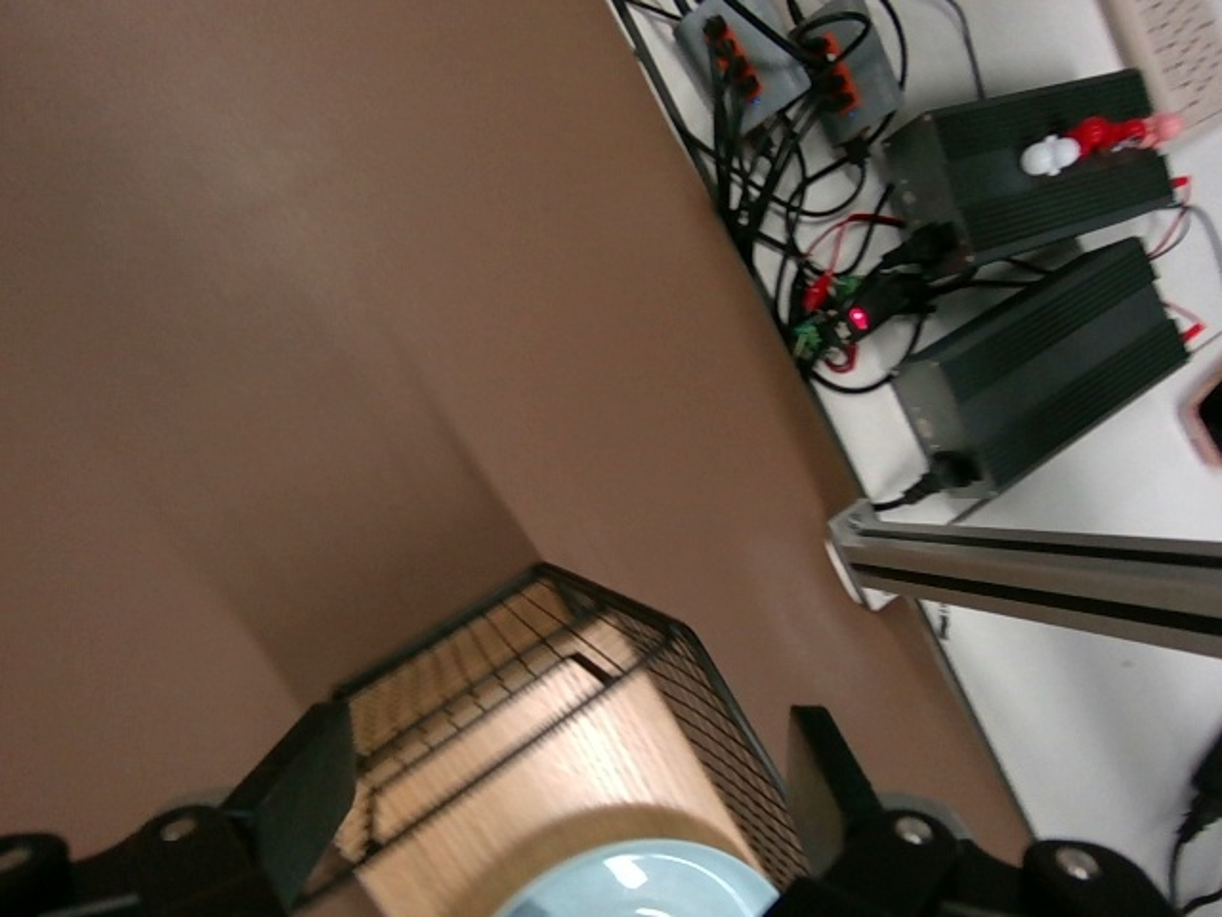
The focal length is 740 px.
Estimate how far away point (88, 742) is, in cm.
42.0
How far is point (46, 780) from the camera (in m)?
0.41
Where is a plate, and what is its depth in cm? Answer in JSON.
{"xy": [634, 877], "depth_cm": 34.7}
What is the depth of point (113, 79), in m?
0.44
